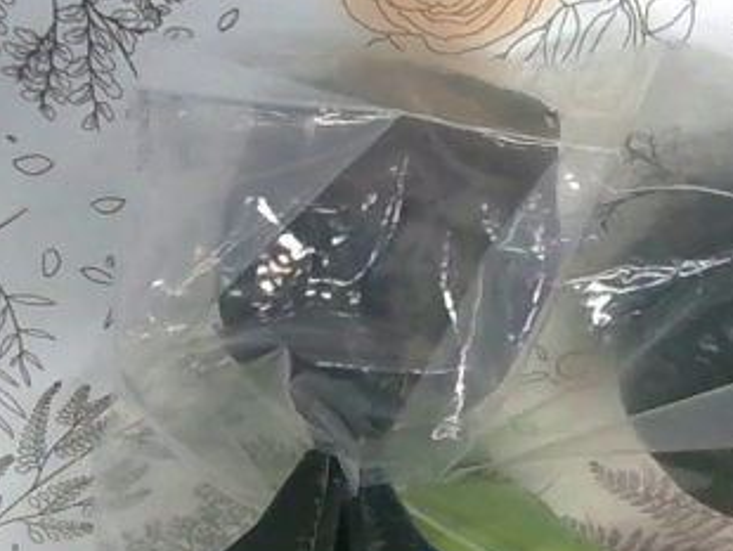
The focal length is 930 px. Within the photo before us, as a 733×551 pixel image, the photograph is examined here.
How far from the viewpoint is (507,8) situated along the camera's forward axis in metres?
0.166

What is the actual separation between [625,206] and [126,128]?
0.094 m

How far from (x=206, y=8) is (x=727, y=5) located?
9.1 centimetres

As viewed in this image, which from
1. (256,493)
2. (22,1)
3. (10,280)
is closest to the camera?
(22,1)

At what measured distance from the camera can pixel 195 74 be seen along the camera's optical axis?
0.167m

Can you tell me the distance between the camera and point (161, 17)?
6.40 inches

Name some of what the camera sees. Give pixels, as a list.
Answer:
- clear zip-top bag (561, 235)

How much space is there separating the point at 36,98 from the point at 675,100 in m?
0.115

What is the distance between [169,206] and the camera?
17.4cm

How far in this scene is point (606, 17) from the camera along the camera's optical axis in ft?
0.550

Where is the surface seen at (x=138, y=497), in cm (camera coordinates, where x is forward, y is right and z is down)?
(21.4, -5.4, 5.2)

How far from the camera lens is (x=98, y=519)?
21.7 centimetres

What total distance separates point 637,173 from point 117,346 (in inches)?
4.27

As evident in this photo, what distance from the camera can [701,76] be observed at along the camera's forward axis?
6.82 inches

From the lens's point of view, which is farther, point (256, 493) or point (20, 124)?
point (256, 493)

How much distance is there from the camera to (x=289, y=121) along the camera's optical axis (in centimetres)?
16.4

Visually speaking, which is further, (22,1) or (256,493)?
(256,493)

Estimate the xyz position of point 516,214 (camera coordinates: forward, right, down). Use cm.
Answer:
(16.0, 2.6, -1.0)
